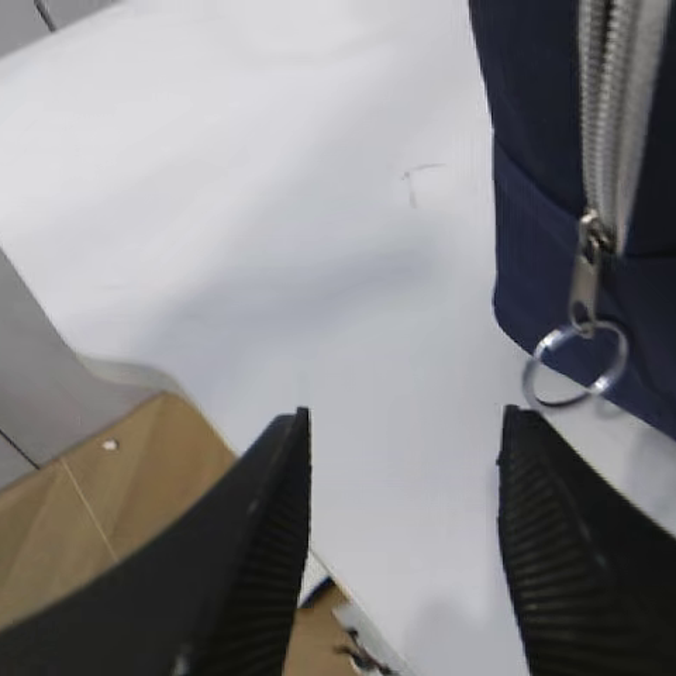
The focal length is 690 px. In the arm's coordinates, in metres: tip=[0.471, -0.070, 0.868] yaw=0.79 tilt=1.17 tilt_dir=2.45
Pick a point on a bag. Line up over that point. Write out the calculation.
Bag: pixel (675, 134)
Where the gripper would land: (464, 632)
Error right in the picture: about 0.054 m
Error up in the picture: about 0.039 m
Picture right, in the arm's axes = (cos(yaw), sin(yaw)) = (cos(0.79), sin(0.79)) = (0.704, 0.710)
Picture up, in the arm's axes = (-sin(yaw), cos(yaw)) = (-0.710, 0.704)
Move = error right * picture right + error up * picture up = 0.054 * (0.704, 0.710) + 0.039 * (-0.710, 0.704) = (0.010, 0.066) m
New position = tip + move = (0.471, -0.070) + (0.010, 0.066) = (0.481, -0.004) m
Distance to move = sqrt(0.010^2 + 0.066^2) = 0.067 m
Lined up before the move (within 0.02 m)? 0.067 >= 0.02, so no
